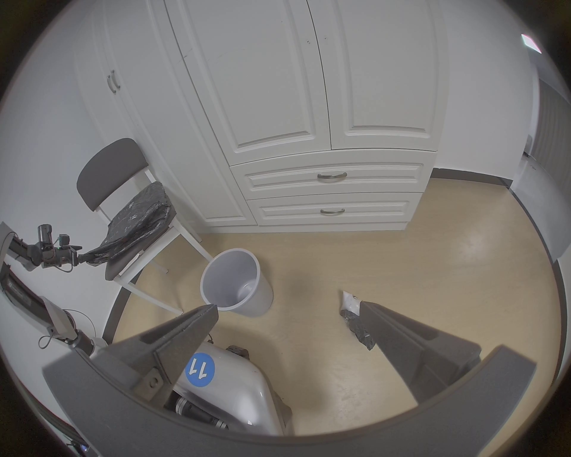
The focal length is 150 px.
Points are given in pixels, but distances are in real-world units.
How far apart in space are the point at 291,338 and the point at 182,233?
59.5 centimetres

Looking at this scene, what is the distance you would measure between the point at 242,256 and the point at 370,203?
22.75 inches

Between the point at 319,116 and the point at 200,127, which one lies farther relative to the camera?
the point at 200,127

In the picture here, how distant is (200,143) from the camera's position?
0.514 metres

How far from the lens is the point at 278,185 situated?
2.060 ft

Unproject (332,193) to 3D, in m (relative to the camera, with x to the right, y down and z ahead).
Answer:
(0.199, -0.149, 0.610)

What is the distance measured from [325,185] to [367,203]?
0.680 feet

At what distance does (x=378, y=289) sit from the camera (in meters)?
0.558

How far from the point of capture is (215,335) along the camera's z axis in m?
0.573

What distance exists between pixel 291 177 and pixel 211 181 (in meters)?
0.373

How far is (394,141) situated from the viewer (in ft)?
1.301

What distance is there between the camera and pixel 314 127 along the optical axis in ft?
1.401

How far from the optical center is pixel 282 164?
547mm

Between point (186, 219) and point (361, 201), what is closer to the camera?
point (361, 201)

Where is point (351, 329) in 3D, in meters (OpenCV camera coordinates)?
(0.232, 0.345, 0.447)

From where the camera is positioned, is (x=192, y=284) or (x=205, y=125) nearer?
(x=205, y=125)

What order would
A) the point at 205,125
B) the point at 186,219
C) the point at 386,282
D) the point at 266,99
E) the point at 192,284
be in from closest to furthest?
the point at 266,99, the point at 205,125, the point at 386,282, the point at 192,284, the point at 186,219

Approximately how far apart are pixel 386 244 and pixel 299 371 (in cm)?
68.2

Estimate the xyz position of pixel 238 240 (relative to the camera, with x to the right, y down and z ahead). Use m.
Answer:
(-0.284, 0.065, 0.928)

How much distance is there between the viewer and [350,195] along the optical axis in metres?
0.598

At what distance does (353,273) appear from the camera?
0.635 m

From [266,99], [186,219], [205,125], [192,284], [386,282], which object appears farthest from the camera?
[186,219]

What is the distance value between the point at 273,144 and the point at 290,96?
0.169 metres
